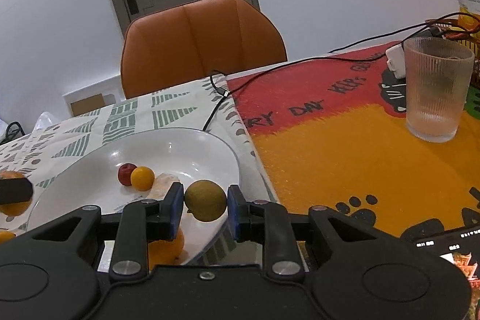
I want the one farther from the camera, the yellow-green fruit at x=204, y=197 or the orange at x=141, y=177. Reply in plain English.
Probably the orange.
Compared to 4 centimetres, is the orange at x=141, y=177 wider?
no
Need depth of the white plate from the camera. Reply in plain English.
Maybe 27 centimetres.
